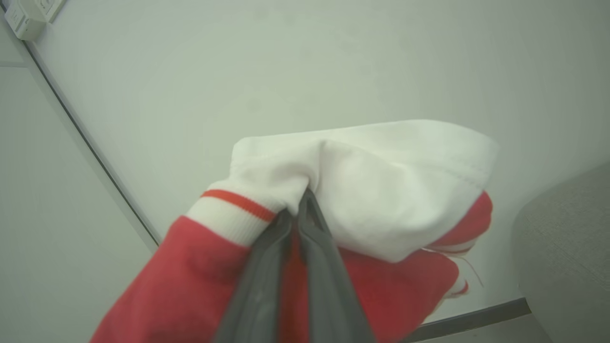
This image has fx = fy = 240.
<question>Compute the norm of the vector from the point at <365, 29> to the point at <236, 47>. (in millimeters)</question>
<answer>279 mm.</answer>
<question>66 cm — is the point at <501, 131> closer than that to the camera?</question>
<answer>Yes.</answer>
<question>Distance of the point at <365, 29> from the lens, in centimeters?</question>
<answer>44.0 cm.</answer>
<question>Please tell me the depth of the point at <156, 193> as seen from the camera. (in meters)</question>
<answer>0.718 m.</answer>
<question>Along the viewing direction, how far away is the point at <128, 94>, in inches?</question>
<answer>24.7 in.</answer>
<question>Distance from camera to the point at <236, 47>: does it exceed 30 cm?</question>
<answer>Yes.</answer>
